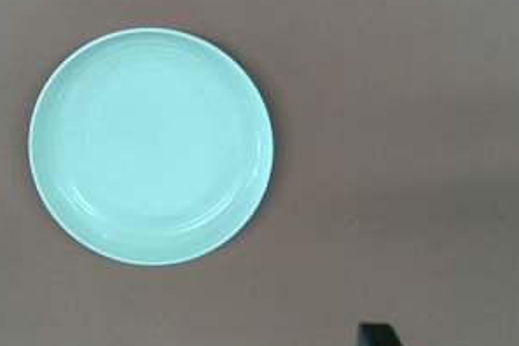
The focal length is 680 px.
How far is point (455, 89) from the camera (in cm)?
55.9
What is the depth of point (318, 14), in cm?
55.0
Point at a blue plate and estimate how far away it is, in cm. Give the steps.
Location: (152, 142)
Edges: (28, 146), (271, 146)
Size in pixels = 271 - 28 = 243 px
Actual size ≈ 19.7 cm
Depth = focal length × actual size / size in pixels = 680 × 19.7 / 243 = 55.1 cm
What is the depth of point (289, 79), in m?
0.559
